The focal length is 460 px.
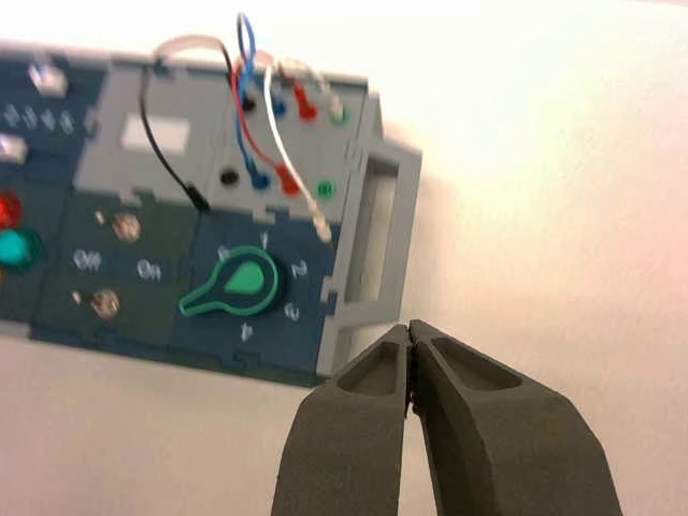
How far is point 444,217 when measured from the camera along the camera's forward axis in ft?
1.272

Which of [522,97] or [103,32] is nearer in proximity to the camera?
[522,97]

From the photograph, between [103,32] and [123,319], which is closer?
[123,319]

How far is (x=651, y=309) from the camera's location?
0.346m

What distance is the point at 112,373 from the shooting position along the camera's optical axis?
386 millimetres

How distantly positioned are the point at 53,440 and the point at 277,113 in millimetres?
312

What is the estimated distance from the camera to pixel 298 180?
0.301 meters

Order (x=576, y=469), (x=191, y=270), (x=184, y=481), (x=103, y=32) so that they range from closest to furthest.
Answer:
(x=576, y=469) < (x=191, y=270) < (x=184, y=481) < (x=103, y=32)

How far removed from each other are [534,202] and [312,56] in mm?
246

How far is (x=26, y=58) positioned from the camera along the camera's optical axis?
0.372 meters

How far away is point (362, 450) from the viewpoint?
7.1 cm

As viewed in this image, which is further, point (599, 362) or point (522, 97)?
point (522, 97)

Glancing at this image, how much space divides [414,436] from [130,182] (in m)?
0.279

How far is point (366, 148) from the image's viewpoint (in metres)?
0.316

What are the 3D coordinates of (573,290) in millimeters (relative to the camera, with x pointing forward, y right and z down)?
(358, 188, 27)

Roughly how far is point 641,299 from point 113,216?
40.5 cm

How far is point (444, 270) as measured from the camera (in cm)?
37.8

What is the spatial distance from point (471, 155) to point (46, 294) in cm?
34.2

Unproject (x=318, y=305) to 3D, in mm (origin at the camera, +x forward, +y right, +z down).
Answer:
(298, -15, 31)

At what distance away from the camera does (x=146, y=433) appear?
1.227ft

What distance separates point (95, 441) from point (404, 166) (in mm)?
322

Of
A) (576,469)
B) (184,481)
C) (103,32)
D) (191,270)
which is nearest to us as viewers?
(576,469)

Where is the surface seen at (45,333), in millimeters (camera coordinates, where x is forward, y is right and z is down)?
(323, -199, 51)
